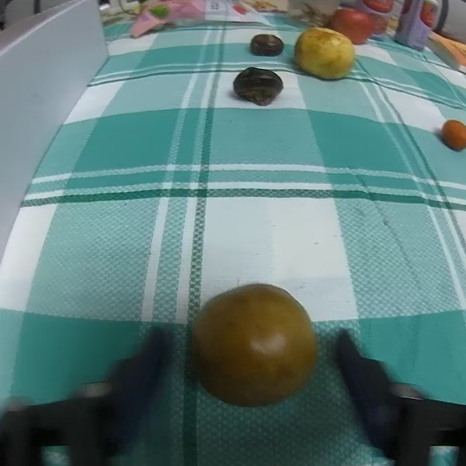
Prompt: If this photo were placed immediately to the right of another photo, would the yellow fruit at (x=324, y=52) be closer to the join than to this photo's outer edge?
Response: no

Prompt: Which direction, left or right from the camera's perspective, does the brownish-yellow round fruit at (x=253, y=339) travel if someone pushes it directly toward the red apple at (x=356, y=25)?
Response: right

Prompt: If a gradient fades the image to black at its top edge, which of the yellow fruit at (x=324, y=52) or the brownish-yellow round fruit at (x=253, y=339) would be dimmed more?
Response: the yellow fruit

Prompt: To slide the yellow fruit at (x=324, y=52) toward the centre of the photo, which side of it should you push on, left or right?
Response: right

